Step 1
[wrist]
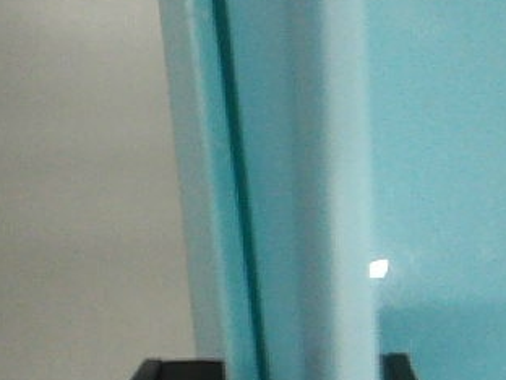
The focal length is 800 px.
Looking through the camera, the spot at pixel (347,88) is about seven centimetres away.
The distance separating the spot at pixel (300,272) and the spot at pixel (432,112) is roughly eleven centimetres.
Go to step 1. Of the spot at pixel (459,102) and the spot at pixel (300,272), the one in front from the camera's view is the spot at pixel (300,272).
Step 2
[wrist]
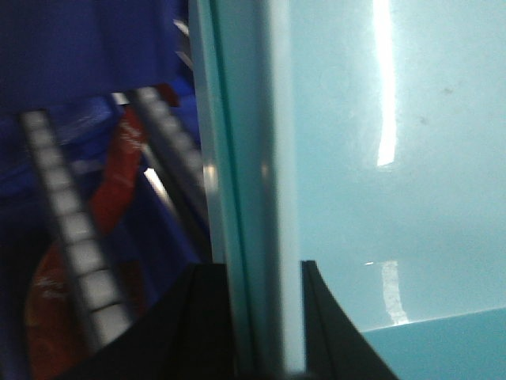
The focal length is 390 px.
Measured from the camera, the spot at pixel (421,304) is twenty centimetres away.
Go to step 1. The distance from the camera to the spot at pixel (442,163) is seventeen centimetres.
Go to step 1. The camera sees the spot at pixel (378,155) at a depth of seventeen centimetres.
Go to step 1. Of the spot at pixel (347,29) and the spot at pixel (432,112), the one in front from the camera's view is the spot at pixel (347,29).
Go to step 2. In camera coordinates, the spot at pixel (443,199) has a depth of nineteen centimetres.
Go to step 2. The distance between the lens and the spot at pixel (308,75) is sixteen centimetres.
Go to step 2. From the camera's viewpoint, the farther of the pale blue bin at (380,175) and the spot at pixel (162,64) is the spot at pixel (162,64).
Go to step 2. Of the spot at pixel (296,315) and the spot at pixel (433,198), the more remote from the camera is the spot at pixel (433,198).
